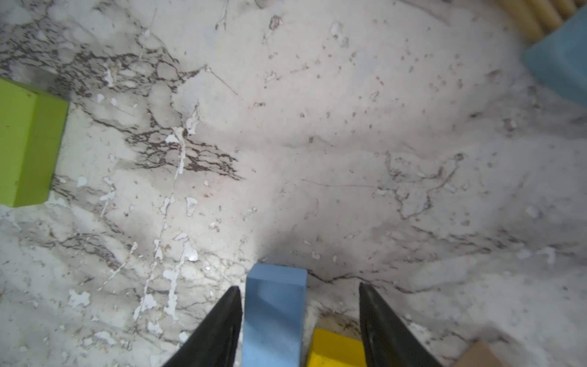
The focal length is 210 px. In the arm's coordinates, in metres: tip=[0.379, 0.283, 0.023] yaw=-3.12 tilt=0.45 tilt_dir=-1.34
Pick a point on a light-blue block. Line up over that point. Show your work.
Light-blue block: at (276, 284)
Spot straight below the gripper: (296, 299)
Gap right in the image ≈ -0.009 m
Gap up in the image ≈ 0.006 m
Image right, in the arm's axes = (cos(yaw), sin(yaw)) = (cos(-3.12), sin(-3.12)) = (-1.000, -0.022)
Image up, in the arm's axes = (-sin(yaw), cos(yaw)) = (0.022, -1.000)
Move = gap right * image right + gap up * image up = -0.009 * (-1.000, -0.022) + 0.006 * (0.022, -1.000) = (0.009, -0.006) m
New position = tip + move = (0.379, 0.283) + (0.009, -0.006) = (0.388, 0.277) m
Length of the move = sqrt(0.009^2 + (-0.006)^2) = 0.011 m
Lined up to begin with (within 0.02 m)? 0.011 < 0.02, so yes
